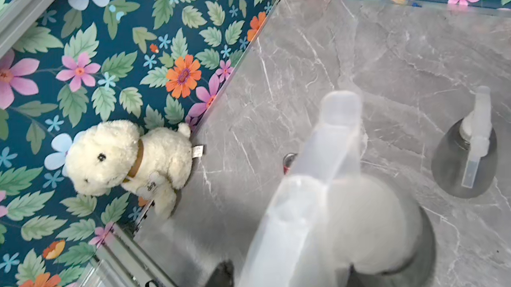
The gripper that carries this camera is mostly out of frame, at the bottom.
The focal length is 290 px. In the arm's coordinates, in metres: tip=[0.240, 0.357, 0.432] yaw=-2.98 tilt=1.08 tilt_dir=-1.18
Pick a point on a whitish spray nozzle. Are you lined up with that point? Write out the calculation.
Whitish spray nozzle: pixel (476, 125)
Spot straight below the gripper: (278, 279)
Error right in the picture ≈ 0.131 m
Error up in the picture ≈ 0.153 m
Picture right, in the arm's axes = (cos(yaw), sin(yaw)) = (cos(-2.98), sin(-2.98)) = (-0.987, -0.161)
Picture up, in the arm's axes = (-sin(yaw), cos(yaw)) = (0.161, -0.987)
Move = error right × picture right + error up × picture up = 0.131 × (-0.987, -0.161) + 0.153 × (0.161, -0.987) = (-0.105, -0.172) m
New position = tip + move = (0.240, 0.357) + (-0.105, -0.172) = (0.135, 0.185) m
Length of the move = √((-0.105)² + (-0.172)²) = 0.202 m
Lined up (within 0.02 m)? 0.202 ≥ 0.02, so no
